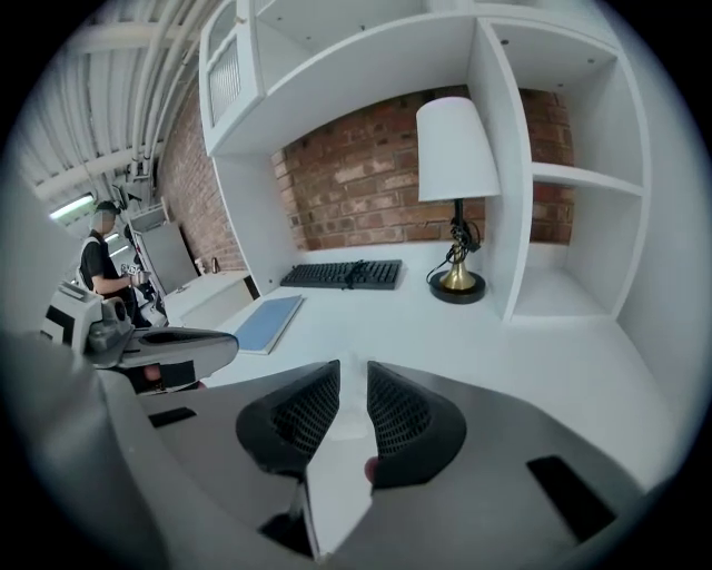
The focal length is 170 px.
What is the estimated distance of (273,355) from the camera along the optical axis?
30.1 centimetres

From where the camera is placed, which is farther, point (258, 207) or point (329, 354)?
point (258, 207)

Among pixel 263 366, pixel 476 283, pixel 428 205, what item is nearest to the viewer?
pixel 263 366

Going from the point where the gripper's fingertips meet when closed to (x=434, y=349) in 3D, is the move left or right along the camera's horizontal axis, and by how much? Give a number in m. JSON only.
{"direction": "right", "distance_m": 0.135}

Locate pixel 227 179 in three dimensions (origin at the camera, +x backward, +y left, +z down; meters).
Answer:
(-0.408, 0.403, -0.325)

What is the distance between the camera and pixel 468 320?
276 mm

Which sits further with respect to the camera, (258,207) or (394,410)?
(258,207)

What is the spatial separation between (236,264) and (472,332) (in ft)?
5.014

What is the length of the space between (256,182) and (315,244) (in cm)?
35.3

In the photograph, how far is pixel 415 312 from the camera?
33.4cm

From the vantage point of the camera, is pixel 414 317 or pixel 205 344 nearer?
pixel 205 344

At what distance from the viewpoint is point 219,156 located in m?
0.366

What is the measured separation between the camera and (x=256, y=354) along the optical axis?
1.014 feet

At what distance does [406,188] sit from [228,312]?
1.159 metres

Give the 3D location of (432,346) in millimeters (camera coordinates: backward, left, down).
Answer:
(-250, -126, 105)

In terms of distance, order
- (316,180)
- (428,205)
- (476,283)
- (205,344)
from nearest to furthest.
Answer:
(205,344) → (476,283) → (428,205) → (316,180)

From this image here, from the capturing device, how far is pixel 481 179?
201 mm

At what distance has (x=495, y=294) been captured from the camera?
0.292 metres

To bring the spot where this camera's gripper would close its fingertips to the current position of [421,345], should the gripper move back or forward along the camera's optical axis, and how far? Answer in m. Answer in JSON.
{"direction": "forward", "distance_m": 0.152}

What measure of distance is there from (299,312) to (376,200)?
43.2 centimetres

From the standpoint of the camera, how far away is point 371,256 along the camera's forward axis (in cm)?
56.1

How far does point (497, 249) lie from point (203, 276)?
2.258 metres

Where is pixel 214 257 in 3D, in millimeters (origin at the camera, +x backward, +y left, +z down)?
(-1382, 1401, -246)

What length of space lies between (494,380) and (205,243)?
7.060 ft

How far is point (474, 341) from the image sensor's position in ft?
0.767

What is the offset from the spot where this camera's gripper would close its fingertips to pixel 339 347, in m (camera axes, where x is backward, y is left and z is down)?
(-0.186, 0.020, 0.066)

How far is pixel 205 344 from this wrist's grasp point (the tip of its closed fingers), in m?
0.119
